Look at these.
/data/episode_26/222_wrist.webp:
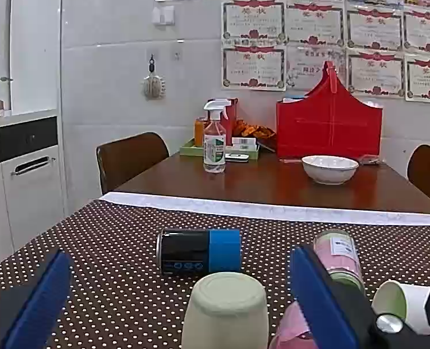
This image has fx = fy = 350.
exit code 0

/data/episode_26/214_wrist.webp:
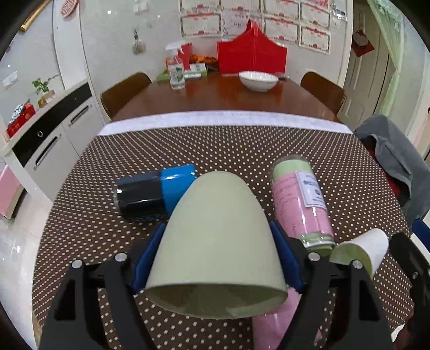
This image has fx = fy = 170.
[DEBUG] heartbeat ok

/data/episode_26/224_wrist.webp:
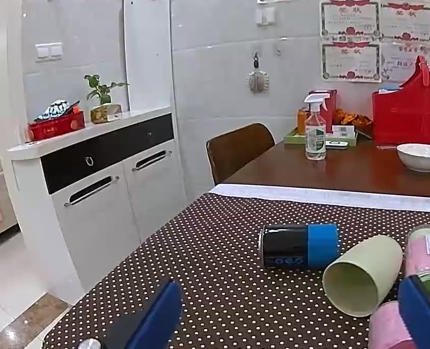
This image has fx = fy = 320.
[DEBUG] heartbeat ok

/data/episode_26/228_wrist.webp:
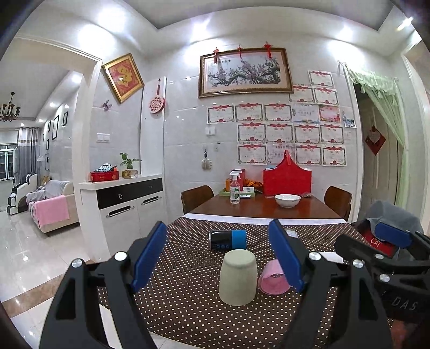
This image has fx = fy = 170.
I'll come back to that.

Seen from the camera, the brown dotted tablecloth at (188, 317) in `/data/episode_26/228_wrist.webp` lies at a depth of 0.23 metres.
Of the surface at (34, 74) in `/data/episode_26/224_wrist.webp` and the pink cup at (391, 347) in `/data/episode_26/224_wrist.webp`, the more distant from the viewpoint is the surface at (34, 74) in `/data/episode_26/224_wrist.webp`.
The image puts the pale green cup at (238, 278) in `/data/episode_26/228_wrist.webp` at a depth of 0.26 metres.
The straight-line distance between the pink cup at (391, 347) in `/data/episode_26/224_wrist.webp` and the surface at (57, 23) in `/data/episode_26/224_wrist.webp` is 1.81 metres.
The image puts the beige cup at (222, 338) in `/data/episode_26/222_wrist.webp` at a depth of 0.25 metres.
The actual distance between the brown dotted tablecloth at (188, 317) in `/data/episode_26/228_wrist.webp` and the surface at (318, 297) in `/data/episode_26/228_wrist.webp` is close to 0.30 metres.
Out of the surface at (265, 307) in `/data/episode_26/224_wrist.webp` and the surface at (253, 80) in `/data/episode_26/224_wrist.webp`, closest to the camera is the surface at (265, 307) in `/data/episode_26/224_wrist.webp`.
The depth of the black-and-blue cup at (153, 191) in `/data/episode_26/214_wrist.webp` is 0.19 metres.
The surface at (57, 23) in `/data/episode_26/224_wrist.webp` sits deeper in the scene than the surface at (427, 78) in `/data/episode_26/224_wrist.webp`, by 0.41 metres.
